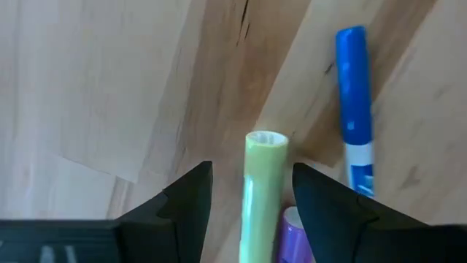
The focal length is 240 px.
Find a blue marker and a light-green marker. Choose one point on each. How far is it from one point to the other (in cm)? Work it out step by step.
Blue marker: at (354, 109), depth ≈ 9.3 cm
Light-green marker: at (257, 191), depth ≈ 10.5 cm
Gap in the image plane ≈ 5.1 cm
Depth gap = 10.5 − 9.3 = 1.2 cm
Straight-line distance = √(gap in the image plane² + depth gap²) = √(5.1² + 1.2²) = 5.2 cm
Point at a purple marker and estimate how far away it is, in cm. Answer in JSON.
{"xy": [292, 235], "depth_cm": 11.5}
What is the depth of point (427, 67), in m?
0.10
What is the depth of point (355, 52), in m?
0.09
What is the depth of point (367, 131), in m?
0.10
